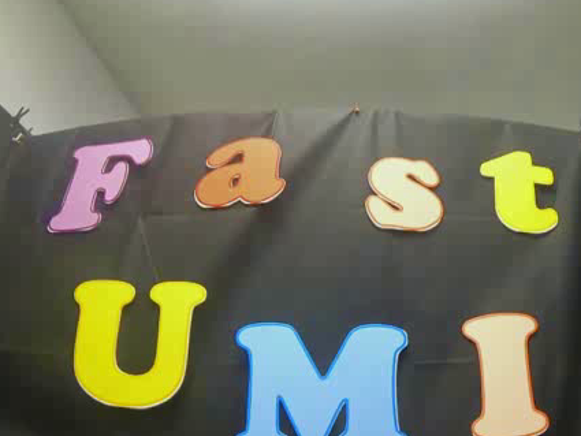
For the point at (x=373, y=153) versus the point at (x=566, y=310), the deeper object is the point at (x=373, y=153).
From the viewpoint of this photo, the point at (x=242, y=309) is 90.6cm away.
Along the camera's viewing axis, the point at (x=185, y=254) is 99.7cm out.
The point at (x=47, y=243) and the point at (x=58, y=325) are 26.5cm apart.
Seen from the camera, the point at (x=47, y=243) lies at a depth of 105.7cm.
From where the picture was taken, the point at (x=58, y=325) is about 92.4cm away.
The picture puts the point at (x=62, y=416) at a depth of 80.7cm.
